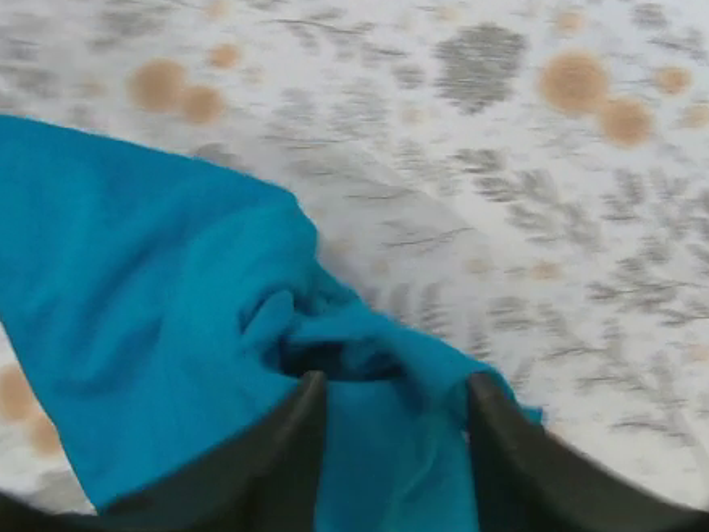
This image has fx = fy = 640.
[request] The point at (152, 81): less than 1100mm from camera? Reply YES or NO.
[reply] YES
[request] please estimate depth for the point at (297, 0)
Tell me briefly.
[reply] The range from the camera to the point at (297, 0) is 453mm.
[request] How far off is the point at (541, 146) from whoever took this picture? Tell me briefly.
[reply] From where the picture was taken, the point at (541, 146) is about 385mm away.
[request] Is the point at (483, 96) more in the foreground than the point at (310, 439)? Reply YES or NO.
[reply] NO
